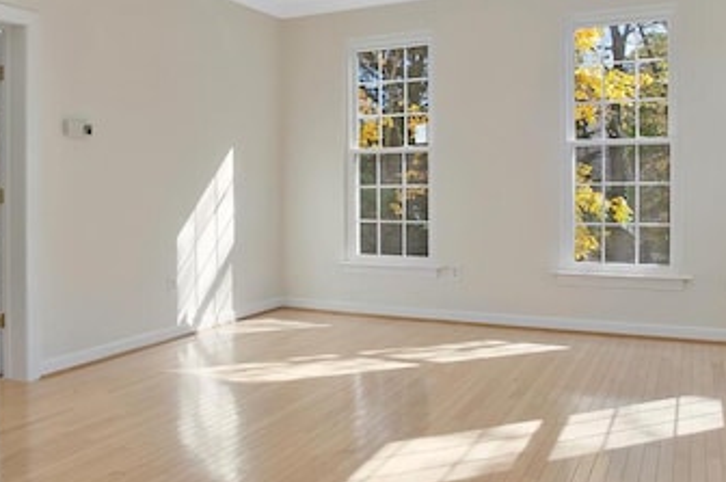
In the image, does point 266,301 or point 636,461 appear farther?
point 266,301

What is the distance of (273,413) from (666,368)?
2521mm

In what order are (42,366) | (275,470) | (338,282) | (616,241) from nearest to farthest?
1. (275,470)
2. (42,366)
3. (616,241)
4. (338,282)

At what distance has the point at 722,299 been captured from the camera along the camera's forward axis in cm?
530

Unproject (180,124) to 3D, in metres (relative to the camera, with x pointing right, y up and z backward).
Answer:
(-1.42, 0.91, -5.48)

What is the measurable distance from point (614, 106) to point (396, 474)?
370 centimetres

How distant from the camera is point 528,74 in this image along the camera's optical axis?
5.72 m

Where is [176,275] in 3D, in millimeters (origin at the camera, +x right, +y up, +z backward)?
(-1439, -255, -5515)

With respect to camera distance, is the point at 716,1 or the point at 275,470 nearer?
the point at 275,470

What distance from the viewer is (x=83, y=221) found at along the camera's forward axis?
466 centimetres

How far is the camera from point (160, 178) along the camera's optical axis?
5303mm

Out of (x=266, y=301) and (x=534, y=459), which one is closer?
(x=534, y=459)

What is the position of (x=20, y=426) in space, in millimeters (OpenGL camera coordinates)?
(-1680, -901, -3566)

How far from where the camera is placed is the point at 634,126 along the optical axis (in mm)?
5485

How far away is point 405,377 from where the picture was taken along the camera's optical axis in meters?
4.48

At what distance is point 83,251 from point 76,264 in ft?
0.32

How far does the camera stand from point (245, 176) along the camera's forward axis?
20.7ft

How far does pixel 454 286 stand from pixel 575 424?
266 centimetres

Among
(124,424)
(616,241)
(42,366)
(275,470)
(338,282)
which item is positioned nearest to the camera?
(275,470)

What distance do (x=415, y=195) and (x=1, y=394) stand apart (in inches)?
142

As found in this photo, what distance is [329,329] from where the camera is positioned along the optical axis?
233 inches

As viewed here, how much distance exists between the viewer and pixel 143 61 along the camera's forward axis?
5074 millimetres

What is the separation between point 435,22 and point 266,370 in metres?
3.29
